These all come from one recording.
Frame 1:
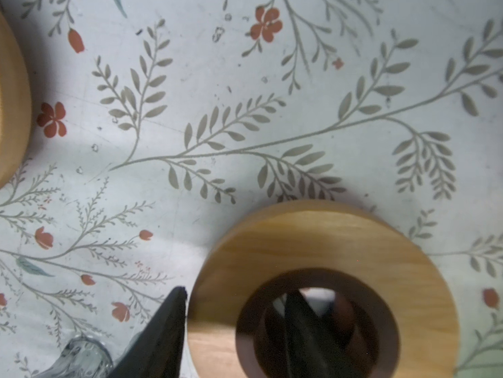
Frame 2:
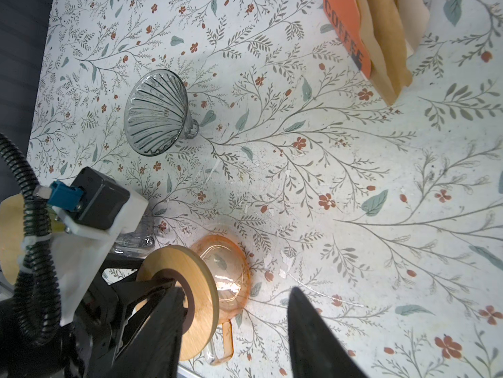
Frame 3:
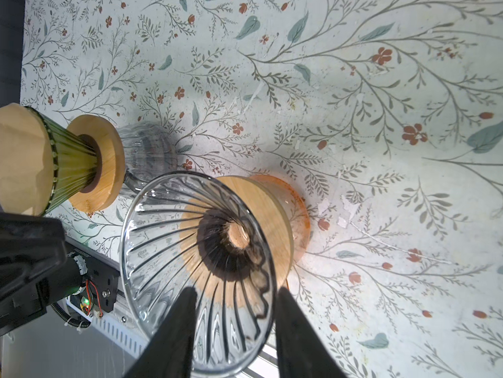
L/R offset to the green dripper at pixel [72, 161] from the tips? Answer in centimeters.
14.3 cm left
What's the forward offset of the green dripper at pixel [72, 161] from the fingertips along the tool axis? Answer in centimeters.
12.6 cm
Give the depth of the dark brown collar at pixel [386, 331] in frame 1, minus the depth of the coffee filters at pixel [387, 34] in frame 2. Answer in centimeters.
-11.7 cm
